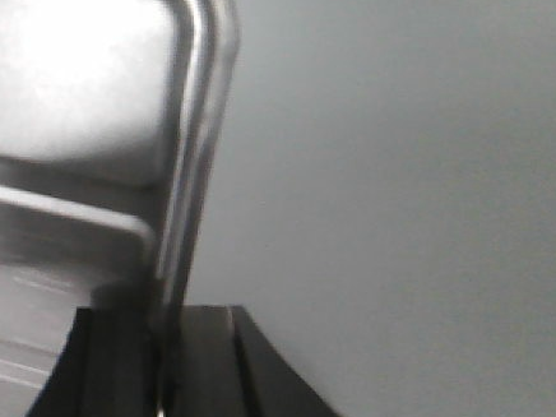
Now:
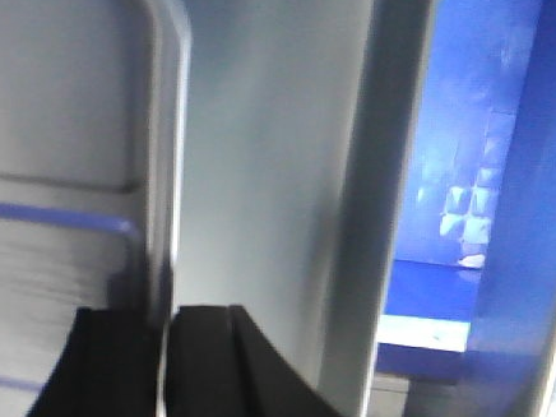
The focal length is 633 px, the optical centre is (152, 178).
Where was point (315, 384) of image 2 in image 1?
[512, 94]
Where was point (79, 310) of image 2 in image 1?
on the gripper
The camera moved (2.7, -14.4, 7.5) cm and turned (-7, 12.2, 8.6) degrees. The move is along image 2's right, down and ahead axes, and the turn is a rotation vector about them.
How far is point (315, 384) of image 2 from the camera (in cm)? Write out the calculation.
Same point in image 1: (512, 94)
Lens distortion: small
Without the rotation = (512, 94) rotated by (7, -12.2, -8.6) degrees = (338, -16)
Parallax in y = -16 - 384 = -400 px
Pixels from centre = -16 - 178 = -194 px
Depth = (focal length * move down - pixels from centre * move ahead) / parallax = (633 * (-14.4) - (-194) * 7.5) / (-400) = (-9115.2 - (-1455)) / (-400) = -7660.2 / (-400) = 19.2 cm
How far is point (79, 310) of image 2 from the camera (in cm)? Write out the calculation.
Same point in image 1: it moves with the camera, so can't triangulate
Depth by eye ~ 10.8 cm
